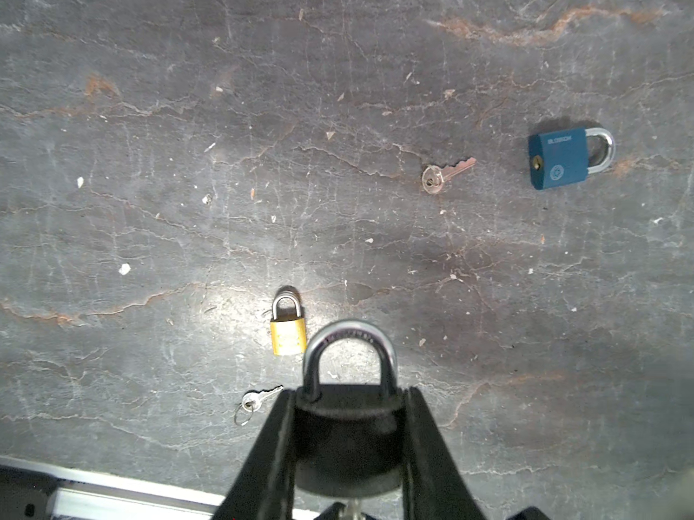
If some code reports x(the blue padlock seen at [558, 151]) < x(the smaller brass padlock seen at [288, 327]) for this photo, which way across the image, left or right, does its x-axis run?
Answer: left
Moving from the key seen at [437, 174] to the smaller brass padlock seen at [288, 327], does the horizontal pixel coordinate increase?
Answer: no
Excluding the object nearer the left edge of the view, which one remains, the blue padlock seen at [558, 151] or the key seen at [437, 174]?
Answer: the blue padlock
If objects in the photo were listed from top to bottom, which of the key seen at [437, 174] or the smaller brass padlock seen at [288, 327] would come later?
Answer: the smaller brass padlock
